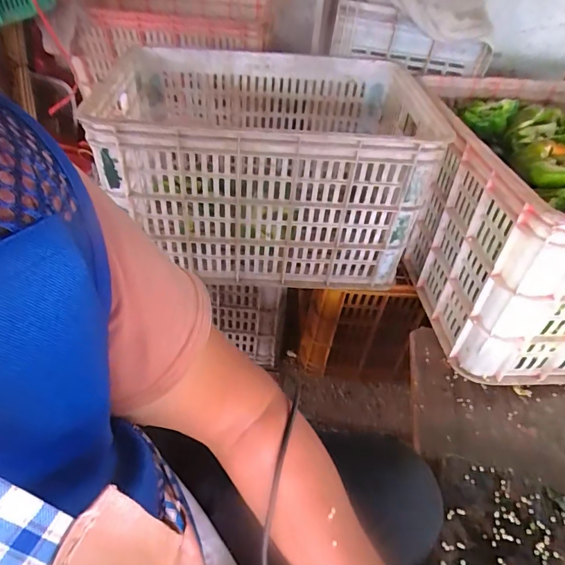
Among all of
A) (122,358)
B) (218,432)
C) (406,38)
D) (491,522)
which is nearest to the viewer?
(122,358)

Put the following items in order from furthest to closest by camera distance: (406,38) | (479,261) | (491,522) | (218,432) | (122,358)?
1. (406,38)
2. (479,261)
3. (491,522)
4. (218,432)
5. (122,358)

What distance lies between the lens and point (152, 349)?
0.767ft

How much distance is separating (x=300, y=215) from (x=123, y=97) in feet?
1.211

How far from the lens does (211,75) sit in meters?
0.806

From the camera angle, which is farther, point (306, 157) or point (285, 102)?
point (285, 102)

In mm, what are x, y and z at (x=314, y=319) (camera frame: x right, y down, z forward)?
(71, 86, 938)

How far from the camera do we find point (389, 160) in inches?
23.17

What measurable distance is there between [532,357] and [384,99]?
0.546 m

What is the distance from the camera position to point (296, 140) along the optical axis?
55.1cm

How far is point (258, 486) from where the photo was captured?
34.9 centimetres

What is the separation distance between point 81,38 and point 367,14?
2.190 ft

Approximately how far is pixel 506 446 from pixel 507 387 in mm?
92

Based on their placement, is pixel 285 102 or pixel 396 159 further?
pixel 285 102

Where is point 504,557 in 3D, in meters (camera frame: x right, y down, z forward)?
(0.243, 0.302, 0.455)

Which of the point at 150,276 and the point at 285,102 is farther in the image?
the point at 285,102

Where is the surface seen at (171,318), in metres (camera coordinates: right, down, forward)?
(-0.067, 0.022, 0.245)

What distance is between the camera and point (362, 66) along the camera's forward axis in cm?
82.1

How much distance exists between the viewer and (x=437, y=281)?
703mm

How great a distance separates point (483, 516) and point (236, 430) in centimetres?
35.0

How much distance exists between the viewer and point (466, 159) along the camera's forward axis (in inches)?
24.15

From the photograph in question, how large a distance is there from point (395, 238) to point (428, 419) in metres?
0.285

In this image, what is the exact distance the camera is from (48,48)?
3.070 ft
